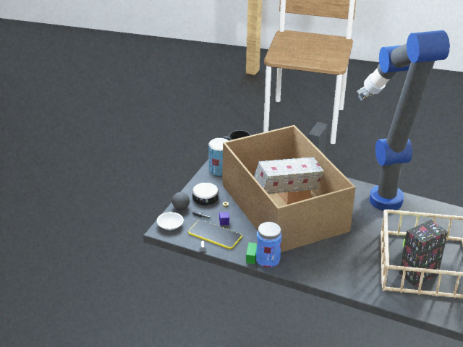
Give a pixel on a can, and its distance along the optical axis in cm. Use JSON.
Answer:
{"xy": [205, 194], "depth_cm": 262.8}

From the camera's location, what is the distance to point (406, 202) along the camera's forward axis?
104.87 inches

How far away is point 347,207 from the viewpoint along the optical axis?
97.38 inches

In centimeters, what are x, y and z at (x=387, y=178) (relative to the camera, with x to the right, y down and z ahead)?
(48.8, 1.5, 257.8)

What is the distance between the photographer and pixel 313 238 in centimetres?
248.3

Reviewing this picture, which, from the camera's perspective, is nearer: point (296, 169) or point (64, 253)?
point (296, 169)

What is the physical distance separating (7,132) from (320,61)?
1785mm

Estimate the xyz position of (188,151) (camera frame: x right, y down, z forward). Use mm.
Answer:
(-235, -120, 4485)

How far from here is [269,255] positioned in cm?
236.5

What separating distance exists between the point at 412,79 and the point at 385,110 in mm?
2609

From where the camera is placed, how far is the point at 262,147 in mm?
2708

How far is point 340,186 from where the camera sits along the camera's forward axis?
251.6 cm

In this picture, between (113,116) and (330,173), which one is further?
(113,116)

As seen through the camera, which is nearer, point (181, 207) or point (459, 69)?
point (181, 207)

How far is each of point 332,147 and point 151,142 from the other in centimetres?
99.9

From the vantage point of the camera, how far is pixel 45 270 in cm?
368.2

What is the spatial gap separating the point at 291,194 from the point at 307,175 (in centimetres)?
11.1

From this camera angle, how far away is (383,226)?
98.89 inches
